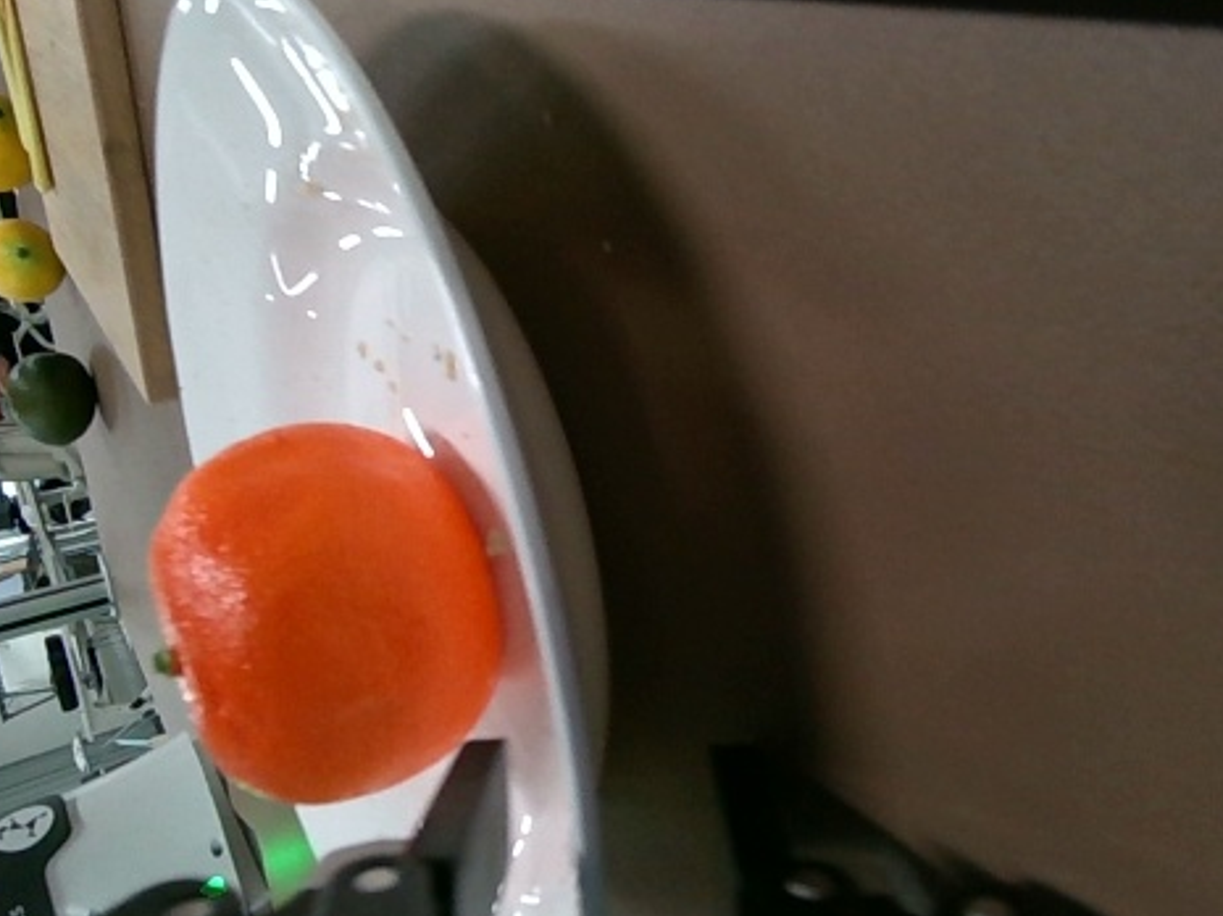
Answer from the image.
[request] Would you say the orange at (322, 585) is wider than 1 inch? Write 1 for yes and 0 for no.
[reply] 1
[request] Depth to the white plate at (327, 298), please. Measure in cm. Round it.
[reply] 24
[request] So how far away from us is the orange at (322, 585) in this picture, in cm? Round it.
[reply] 18
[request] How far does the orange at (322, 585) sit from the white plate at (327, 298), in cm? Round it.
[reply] 9
